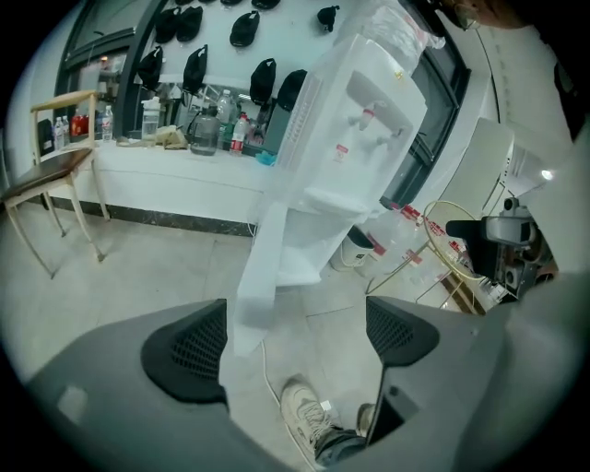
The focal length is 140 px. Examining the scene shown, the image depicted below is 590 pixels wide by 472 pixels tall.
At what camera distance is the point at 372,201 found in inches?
16.06

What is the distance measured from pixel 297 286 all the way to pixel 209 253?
0.438 meters

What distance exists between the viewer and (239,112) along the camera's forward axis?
0.624m

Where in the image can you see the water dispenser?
(360, 121)

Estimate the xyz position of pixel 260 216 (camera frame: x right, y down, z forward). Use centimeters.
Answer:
(-16.2, -7.1, 62.8)

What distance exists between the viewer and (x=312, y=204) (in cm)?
33.5

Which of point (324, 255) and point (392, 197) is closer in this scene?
point (324, 255)

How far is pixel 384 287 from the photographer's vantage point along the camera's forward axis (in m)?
0.829

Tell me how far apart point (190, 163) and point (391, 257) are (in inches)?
44.97

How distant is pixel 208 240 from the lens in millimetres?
637

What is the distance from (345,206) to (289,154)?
0.202 meters

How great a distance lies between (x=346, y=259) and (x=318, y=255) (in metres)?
0.219

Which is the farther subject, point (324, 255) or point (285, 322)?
point (324, 255)

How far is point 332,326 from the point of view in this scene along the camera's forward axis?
0.511m

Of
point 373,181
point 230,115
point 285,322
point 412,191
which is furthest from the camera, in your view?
point 412,191

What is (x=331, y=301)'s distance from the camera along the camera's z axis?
61.6 cm

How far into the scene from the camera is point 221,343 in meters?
0.072

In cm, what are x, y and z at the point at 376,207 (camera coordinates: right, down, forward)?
(60.6, -17.6, 94.3)
